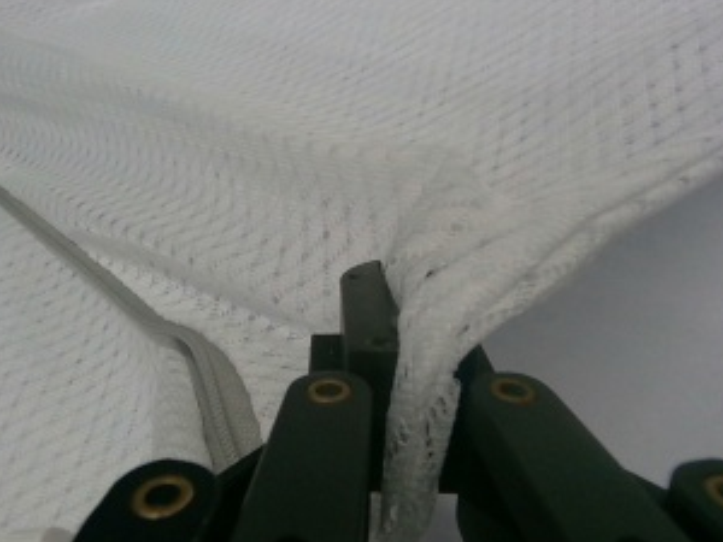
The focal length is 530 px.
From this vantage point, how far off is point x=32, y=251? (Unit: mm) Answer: 203 millimetres
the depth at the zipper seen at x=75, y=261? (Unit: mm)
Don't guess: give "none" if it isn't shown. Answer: 192 millimetres
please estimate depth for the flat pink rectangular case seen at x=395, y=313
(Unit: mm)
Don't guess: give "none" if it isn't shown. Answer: none
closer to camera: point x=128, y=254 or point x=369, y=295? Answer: Point x=369, y=295
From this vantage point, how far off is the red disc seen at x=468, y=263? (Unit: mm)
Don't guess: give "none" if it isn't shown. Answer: none
